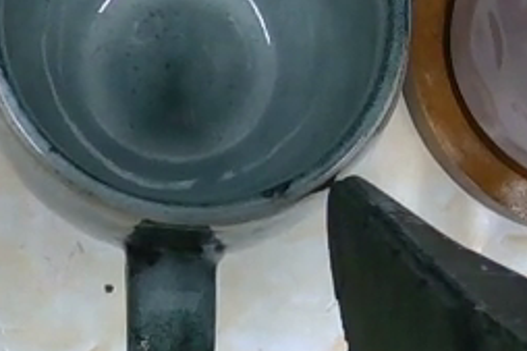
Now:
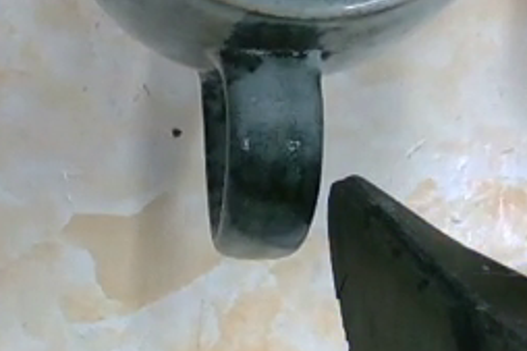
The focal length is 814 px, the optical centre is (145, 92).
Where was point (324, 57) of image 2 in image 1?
[219, 249]
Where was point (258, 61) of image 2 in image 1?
[157, 255]
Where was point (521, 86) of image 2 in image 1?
hidden
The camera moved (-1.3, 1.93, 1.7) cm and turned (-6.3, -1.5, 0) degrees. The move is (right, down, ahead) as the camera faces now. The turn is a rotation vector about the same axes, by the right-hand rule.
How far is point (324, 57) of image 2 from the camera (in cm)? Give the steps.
In image 1: (219, 249)
Lens distortion: small
With the camera's turn undone = (219, 249) rotated by (6.3, 1.5, 0) degrees = (239, 158)
Disparity in y = 158 − 57 = 101 px
Pixels from centre = 158 − 92 = 66 px
Depth = (focal length × move down − pixels from centre × move ahead) / disparity = (814 × 1.93 − 66 × 1.7) / 101 = (1571.02 − 112.2) / 101 = 1458.82 / 101 = 14.4 cm
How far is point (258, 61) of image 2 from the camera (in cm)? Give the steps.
In image 1: (157, 255)
Lens distortion: small
With the camera's turn undone = (157, 255) rotated by (6.3, 1.5, 0) degrees = (178, 164)
Disparity in y = 164 − 61 = 103 px
Pixels from centre = 164 − 92 = 72 px
Depth = (focal length × move down − pixels from centre × move ahead) / disparity = (814 × 1.93 − 72 × 1.7) / 103 = (1571.02 − 122.4) / 103 = 1448.62 / 103 = 14.1 cm
